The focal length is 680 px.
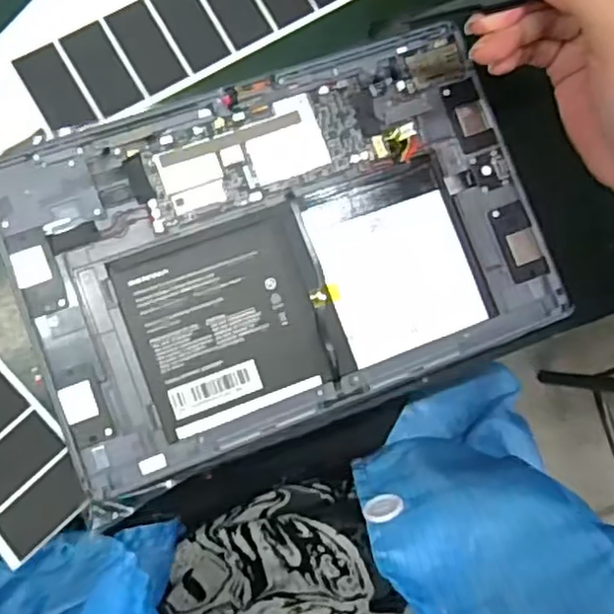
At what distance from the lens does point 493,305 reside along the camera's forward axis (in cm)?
35.5

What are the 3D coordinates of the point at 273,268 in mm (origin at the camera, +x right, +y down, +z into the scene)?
(-16, -19, 335)

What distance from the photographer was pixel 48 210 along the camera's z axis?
31.8cm

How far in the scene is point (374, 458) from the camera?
0.40 metres

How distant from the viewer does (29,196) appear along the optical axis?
0.32 metres

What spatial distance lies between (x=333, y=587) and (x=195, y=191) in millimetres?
207

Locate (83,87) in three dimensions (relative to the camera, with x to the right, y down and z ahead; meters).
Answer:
(-0.118, -0.116, 0.350)

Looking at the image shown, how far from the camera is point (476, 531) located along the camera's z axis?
316mm

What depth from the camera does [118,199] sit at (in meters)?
0.33

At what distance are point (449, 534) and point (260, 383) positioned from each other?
10.9 centimetres

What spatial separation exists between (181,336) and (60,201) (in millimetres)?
86

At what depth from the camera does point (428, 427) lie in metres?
0.53

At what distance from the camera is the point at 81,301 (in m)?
0.32

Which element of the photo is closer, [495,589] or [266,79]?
[495,589]

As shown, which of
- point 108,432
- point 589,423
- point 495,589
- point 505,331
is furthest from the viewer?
point 589,423

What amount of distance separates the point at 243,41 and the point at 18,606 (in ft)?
1.30

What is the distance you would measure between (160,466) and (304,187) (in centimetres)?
15.3

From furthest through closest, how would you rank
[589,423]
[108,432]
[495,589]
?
[589,423] → [108,432] → [495,589]

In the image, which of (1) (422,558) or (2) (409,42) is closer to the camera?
(1) (422,558)

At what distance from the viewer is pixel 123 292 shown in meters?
0.32

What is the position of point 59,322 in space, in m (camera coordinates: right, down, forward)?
(-0.116, 0.007, 0.317)

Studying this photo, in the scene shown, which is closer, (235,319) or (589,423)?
(235,319)

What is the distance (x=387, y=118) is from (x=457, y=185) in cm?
5.0
